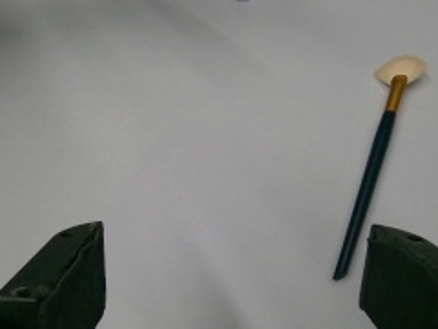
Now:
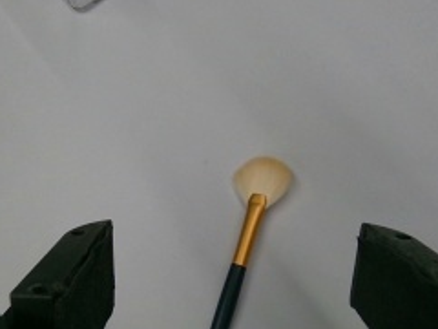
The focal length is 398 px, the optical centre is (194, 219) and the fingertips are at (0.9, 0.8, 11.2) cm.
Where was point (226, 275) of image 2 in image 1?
[377, 124]
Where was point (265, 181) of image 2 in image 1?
[405, 67]
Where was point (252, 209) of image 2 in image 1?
[395, 84]
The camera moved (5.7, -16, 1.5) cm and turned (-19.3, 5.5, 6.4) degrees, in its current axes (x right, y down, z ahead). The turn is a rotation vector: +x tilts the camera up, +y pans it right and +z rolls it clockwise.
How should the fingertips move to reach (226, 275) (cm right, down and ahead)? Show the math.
Same point in image 1: (377, 124)
Lens distortion: small
With the camera's turn undone = (377, 124) rotated by (19.3, -5.5, -6.4) degrees = (337, -50)
Shift in y = -50 - 275 = -325 px
Pixels from centre = -50 - 219 = -269 px
Depth = (focal length * move down - pixels from centre * move ahead) / shift = (398 * (-16) - (-269) * 1.5) / (-325) = (-6368 - (-403.5)) / (-325) = -5964.5 / (-325) = 18.4 cm
Right of the camera = (x - centre x) * depth / focal length = (226 - 194) * 18.4 / 398 = 1.5 cm
Down from the camera = (y - centre y) * depth / focal length = (275 - 219) * 18.4 / 398 = 2.6 cm
From the fingertips = (right, down, depth) - fingertips = (1.5, 2.6, 18.4) - (0.9, 0.8, 11.2) = (0.6, 1.8, 7.2) cm
Would closing now pinch that exact spot? no
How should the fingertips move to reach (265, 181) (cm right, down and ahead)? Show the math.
Same point in image 1: (405, 67)
Lens distortion: small
With the camera's turn undone = (405, 67) rotated by (19.3, -5.5, -6.4) degrees = (370, -131)
Shift in y = -131 - 181 = -312 px
Pixels from centre = -131 - 219 = -350 px
Depth = (focal length * move down - pixels from centre * move ahead) / shift = (398 * (-16) - (-350) * 1.5) / (-312) = (-6368 - (-525)) / (-312) = -5843 / (-312) = 18.7 cm
Right of the camera = (x - centre x) * depth / focal length = (265 - 194) * 18.7 / 398 = 3.3 cm
Down from the camera = (y - centre y) * depth / focal length = (181 - 219) * 18.7 / 398 = -1.8 cm
From the fingertips = (right, down, depth) - fingertips = (3.3, -1.8, 18.7) - (0.9, 0.8, 11.2) = (2.4, -2.6, 7.5) cm
Would closing now pinch that exact spot? no
